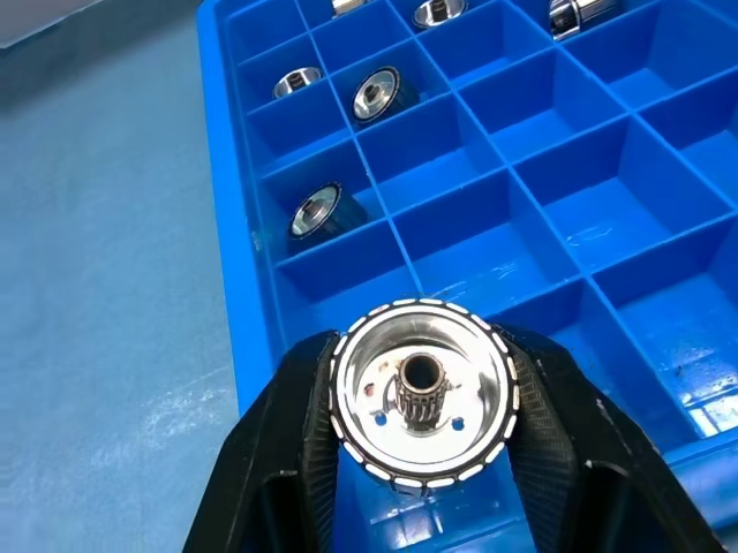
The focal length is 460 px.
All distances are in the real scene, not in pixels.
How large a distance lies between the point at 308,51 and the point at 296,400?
25.1cm

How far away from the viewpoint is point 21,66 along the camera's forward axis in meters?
0.486

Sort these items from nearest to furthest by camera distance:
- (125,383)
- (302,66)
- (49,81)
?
(125,383), (302,66), (49,81)

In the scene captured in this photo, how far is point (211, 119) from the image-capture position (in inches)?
8.92

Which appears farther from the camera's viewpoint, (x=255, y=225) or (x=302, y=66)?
(x=302, y=66)

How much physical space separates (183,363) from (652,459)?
211 mm

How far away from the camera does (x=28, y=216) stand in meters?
0.336

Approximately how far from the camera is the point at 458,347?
0.091 meters

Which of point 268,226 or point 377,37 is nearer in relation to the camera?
point 268,226

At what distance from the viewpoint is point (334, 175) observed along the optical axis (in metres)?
0.220

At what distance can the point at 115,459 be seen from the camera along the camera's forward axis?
21.0 centimetres

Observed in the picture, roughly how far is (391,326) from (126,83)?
16.52 inches

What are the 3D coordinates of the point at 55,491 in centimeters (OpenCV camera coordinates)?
(-14.5, 9.7, 21.0)

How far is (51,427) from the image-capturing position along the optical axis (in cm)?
22.9

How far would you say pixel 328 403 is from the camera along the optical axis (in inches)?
3.35

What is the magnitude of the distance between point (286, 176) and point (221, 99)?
59 mm

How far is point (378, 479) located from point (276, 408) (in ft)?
0.081

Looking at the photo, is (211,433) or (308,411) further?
(211,433)

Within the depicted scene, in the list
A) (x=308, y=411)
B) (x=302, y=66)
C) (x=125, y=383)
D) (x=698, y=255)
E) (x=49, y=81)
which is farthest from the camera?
(x=49, y=81)

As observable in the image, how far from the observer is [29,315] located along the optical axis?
0.912 feet

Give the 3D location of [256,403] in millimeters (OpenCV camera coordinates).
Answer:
(-18, 20, 76)

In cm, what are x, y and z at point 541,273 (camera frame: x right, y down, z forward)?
(7.1, -0.4, 18.3)

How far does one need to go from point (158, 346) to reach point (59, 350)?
6.9 cm
